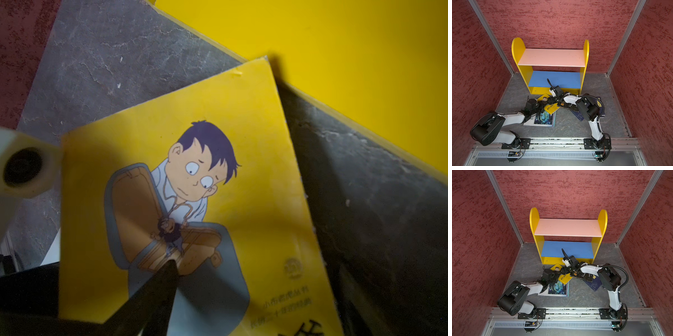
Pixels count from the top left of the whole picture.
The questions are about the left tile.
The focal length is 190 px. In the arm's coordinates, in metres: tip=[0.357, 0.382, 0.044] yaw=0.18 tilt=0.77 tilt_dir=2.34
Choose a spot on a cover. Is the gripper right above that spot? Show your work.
Cover: at (249, 145)
Going straight down, the gripper lands at: (250, 270)
Error right in the picture ≈ 0.002 m
Error up in the picture ≈ 0.060 m
Picture right, in the arm's axes = (cos(yaw), sin(yaw)) = (cos(0.18), sin(0.18)) = (0.984, 0.179)
Picture up, in the arm's axes = (-sin(yaw), cos(yaw)) = (-0.179, 0.984)
Move = error right * picture right + error up * picture up = 0.002 * (0.984, 0.179) + 0.060 * (-0.179, 0.984) = (-0.009, 0.059) m
Target = tip + move = (0.357, 0.382) + (-0.009, 0.059) = (0.348, 0.441) m
Length of the move = sqrt((-0.009)^2 + 0.059^2) = 0.060 m
Lined up (within 0.02 m)? 0.060 >= 0.02, so no
